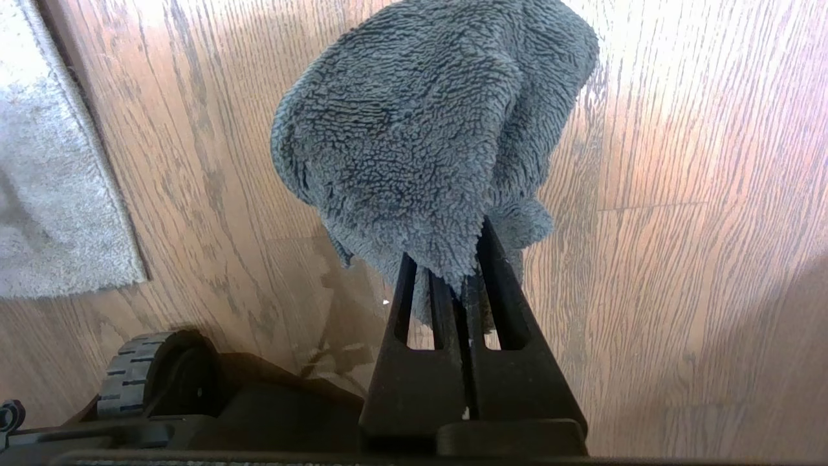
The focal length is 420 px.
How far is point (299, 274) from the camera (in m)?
0.502
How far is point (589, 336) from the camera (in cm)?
52.7
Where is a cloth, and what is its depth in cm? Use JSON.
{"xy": [67, 241], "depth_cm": 46.2}
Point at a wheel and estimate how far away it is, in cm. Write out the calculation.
Position in the image: (162, 371)
Edges: (105, 376), (217, 370)
Apparent size = sqrt((217 - 105)^2 + (376 - 370)^2) = 112 px
Real size: about 13.1 cm
Depth = focal length * real size / apparent size = 420 * 13.1 / 112 = 49.1 cm
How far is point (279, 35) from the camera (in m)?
0.403
